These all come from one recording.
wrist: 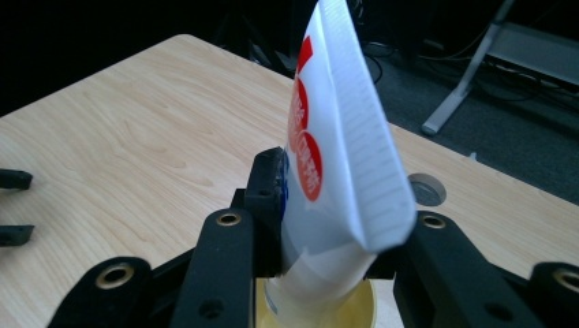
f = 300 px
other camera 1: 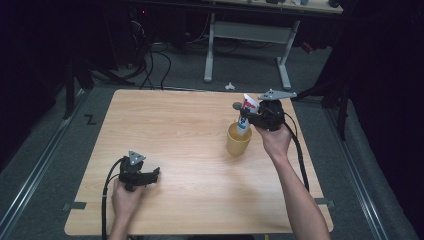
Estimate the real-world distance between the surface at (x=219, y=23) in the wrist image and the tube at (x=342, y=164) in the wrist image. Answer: 1496 mm
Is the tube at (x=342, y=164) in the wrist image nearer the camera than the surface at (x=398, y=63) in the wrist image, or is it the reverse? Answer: the tube at (x=342, y=164) in the wrist image
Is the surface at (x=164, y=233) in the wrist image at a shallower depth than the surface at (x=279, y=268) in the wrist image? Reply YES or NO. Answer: NO
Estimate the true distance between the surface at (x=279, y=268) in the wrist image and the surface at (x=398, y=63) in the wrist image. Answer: 1864 mm
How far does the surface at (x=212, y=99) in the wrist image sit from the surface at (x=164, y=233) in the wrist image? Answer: 233 mm
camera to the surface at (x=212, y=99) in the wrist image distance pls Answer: 470 mm
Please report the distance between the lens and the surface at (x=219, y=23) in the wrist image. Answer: 1367 mm
